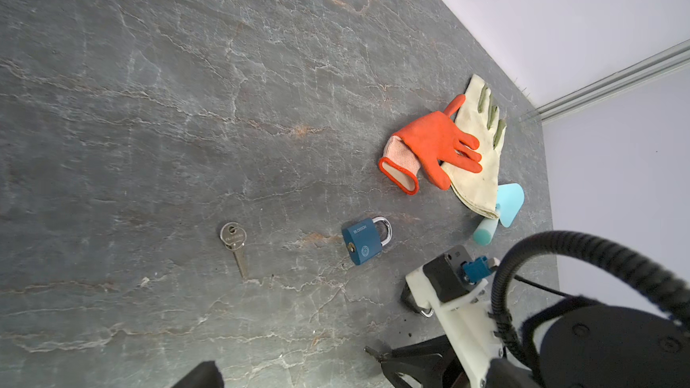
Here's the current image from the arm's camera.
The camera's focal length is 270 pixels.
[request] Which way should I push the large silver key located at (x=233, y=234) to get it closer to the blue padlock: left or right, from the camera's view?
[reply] Right
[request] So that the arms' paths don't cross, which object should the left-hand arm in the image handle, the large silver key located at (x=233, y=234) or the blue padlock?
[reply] The large silver key
